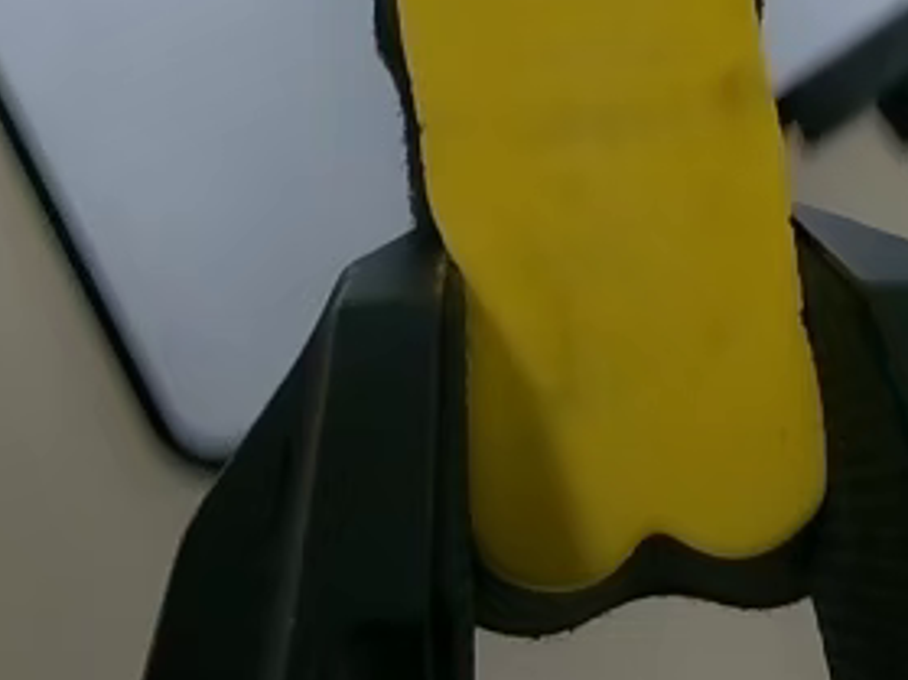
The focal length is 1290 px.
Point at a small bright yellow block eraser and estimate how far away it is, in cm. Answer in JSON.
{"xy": [610, 196], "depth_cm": 8.6}
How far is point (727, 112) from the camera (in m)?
0.088
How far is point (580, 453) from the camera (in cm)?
8.0
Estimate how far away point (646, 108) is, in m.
0.088
